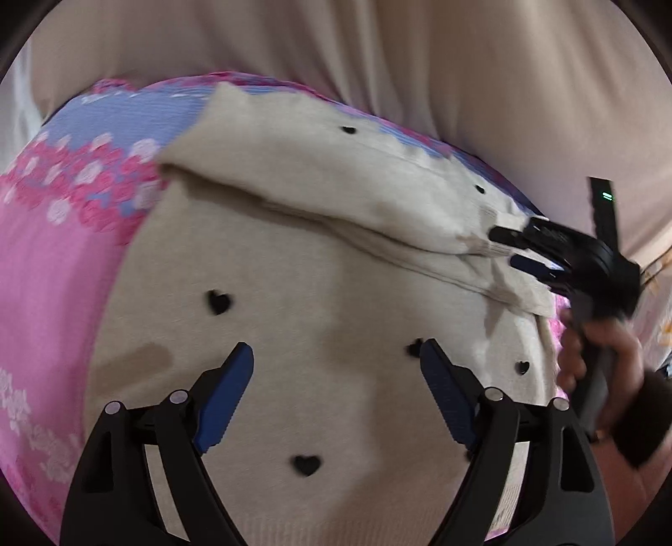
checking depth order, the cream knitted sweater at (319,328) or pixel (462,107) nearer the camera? the cream knitted sweater at (319,328)
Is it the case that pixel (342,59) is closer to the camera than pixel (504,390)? no
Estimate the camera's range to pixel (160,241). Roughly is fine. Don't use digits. one hundred fifty-five millimetres
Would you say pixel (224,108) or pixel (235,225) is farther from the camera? pixel (224,108)
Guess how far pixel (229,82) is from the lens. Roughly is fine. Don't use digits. two hundred seventy-eight millimetres
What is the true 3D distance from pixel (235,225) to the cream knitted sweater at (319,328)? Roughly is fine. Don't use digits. ninety-eight millimetres
